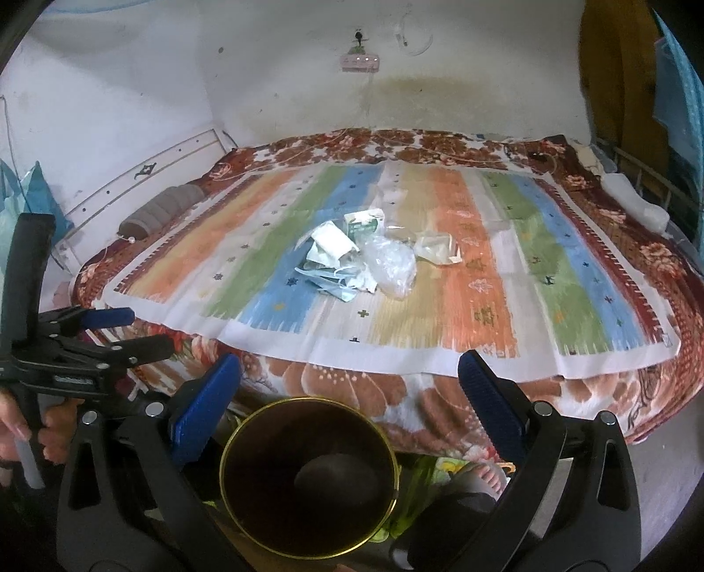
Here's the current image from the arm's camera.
What's farther from the viewpoint: the bin near <308, 479> or the spot at pixel <367, 92>? Use a full sentence. Comparing the bin near <308, 479> with the spot at pixel <367, 92>, the object at greater depth is the spot at pixel <367, 92>.
what is distance of the spot at pixel <318, 310> to the camera
[centimeters] Use a full sentence. The distance from the camera to the spot at pixel <318, 310> is 42.1 centimeters.
Quick one: the spot at pixel <203, 132> nearer the lens than the spot at pixel <245, 433>? Write 1 for yes and 0 for no. 0
From where the camera stands, is the spot at pixel <157, 210> or the spot at pixel <428, 240> closer? Use a full sentence. Looking at the spot at pixel <157, 210> and the spot at pixel <428, 240>, the camera sits closer to the spot at pixel <428, 240>.
